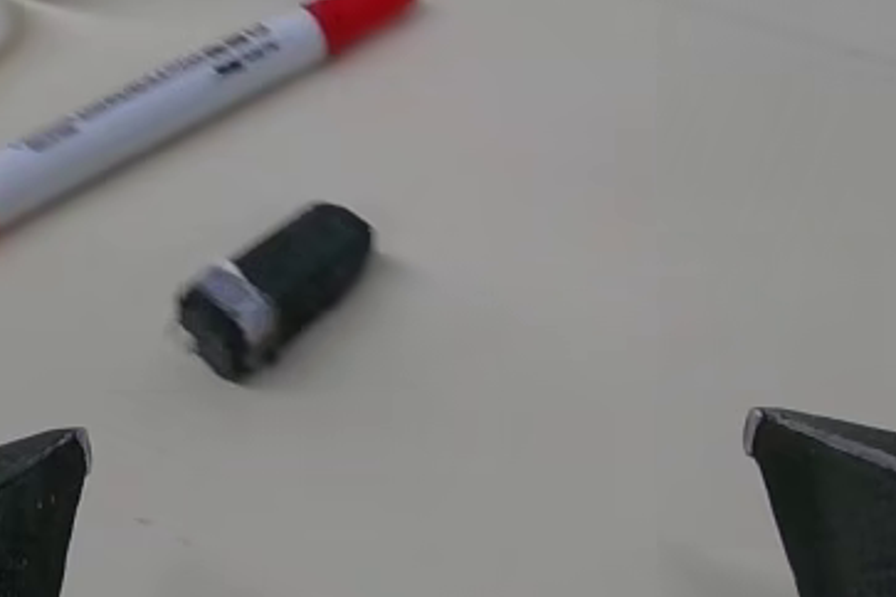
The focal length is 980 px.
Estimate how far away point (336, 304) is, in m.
0.190
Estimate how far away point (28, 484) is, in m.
0.085
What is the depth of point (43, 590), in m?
0.089
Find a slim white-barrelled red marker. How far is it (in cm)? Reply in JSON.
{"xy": [53, 164], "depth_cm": 20.4}
